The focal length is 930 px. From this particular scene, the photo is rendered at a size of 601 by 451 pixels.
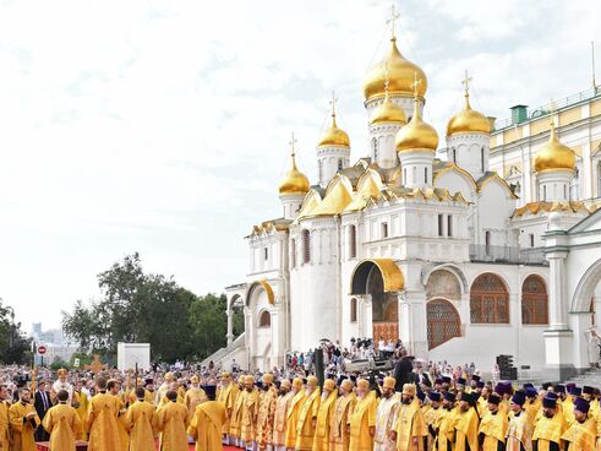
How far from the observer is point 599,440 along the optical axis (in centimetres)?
1089

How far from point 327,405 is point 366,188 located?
26.0m

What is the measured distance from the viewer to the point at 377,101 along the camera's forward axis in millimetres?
44096

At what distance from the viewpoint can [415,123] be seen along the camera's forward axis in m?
38.8

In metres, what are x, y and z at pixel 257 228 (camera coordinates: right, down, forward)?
(-2.11, 0.15, 45.97)

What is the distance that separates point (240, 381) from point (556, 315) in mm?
14574

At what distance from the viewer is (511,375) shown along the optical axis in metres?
31.5

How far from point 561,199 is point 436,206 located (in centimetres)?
808

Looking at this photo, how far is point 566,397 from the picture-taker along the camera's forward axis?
14010 mm

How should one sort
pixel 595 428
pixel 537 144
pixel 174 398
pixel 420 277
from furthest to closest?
pixel 537 144
pixel 420 277
pixel 174 398
pixel 595 428

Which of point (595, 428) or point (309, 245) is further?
point (309, 245)

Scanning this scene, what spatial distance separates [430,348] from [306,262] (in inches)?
308

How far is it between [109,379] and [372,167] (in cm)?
2831

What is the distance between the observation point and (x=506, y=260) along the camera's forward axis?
128ft

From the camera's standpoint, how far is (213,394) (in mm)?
13780

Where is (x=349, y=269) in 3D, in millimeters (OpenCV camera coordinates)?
(2039, 1809, 38814)

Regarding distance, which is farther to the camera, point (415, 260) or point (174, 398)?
point (415, 260)

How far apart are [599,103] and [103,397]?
129ft

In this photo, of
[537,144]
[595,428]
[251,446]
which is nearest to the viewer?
[595,428]

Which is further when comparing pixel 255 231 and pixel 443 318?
pixel 255 231

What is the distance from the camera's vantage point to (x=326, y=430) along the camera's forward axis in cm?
1502

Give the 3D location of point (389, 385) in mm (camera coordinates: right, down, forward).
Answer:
(1309, 2340, 13657)

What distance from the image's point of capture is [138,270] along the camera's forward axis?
179ft
